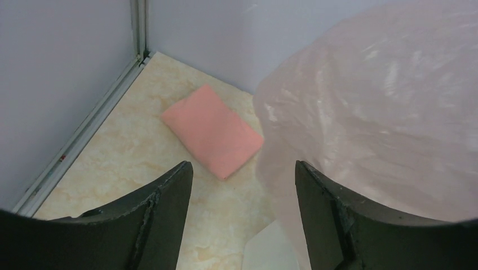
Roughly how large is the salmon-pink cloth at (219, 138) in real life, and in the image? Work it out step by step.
Physical span ≈ 22.2 cm
Edges: (181, 100), (244, 163)
Apparent span = √((244 − 181)² + (163 − 100)²) = 89 px
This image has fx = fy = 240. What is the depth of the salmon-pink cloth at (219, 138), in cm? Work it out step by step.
Distance = focal length × physical span ÷ apparent span = 240 × 22.2 ÷ 89 = 59.9 cm
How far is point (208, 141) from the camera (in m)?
0.60
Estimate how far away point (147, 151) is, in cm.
56.8
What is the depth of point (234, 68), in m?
0.69
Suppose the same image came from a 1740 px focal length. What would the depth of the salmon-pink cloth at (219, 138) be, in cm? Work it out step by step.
Distance = focal length × physical span ÷ apparent span = 1740 × 22.2 ÷ 89 = 434.0 cm
